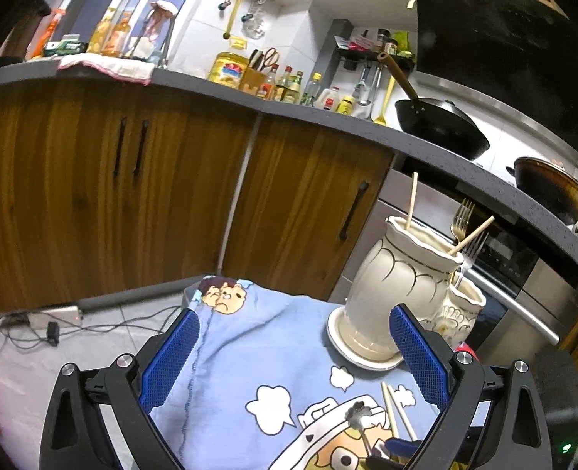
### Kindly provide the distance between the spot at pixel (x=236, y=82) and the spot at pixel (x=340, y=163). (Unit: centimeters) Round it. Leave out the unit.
75

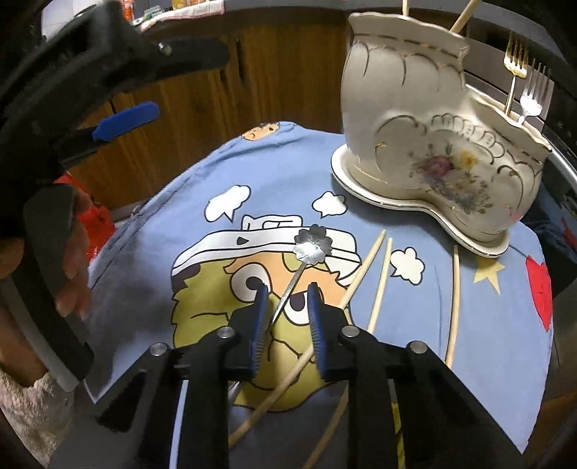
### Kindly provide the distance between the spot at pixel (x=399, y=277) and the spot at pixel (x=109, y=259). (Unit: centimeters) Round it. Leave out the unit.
24

